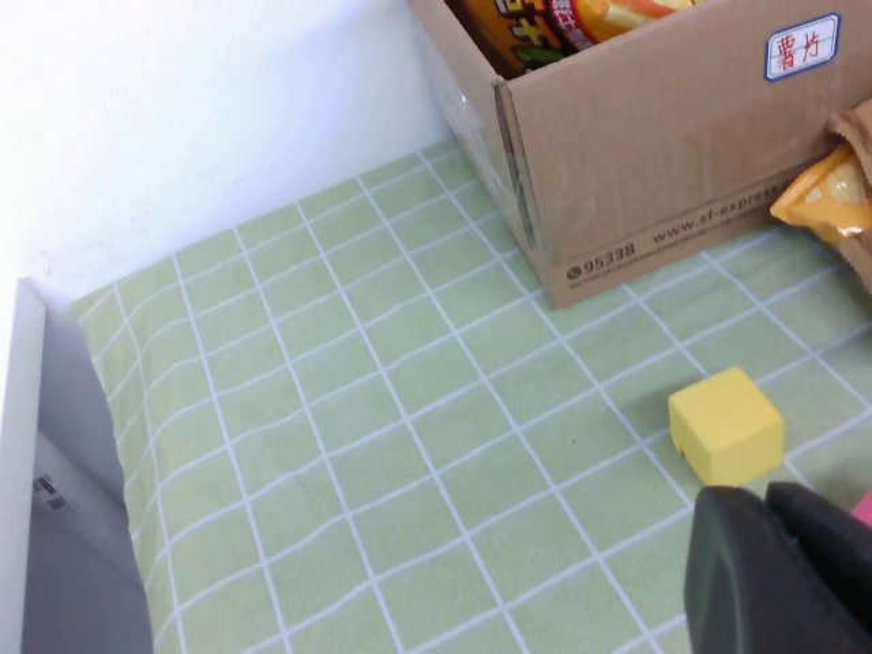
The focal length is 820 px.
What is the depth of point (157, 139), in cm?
59.6
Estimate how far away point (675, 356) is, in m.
0.451
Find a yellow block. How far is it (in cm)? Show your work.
Location: (728, 424)
Opposite edges: (704, 379), (750, 480)
Size in pixels = √((750 − 704)² + (480 − 379)²) = 111 px
Actual size ≈ 5.2 cm
Distance from the camera = focal length × actual size / size in pixels = 820 × 5.2 / 111 = 38.4 cm
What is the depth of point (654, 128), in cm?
41.1
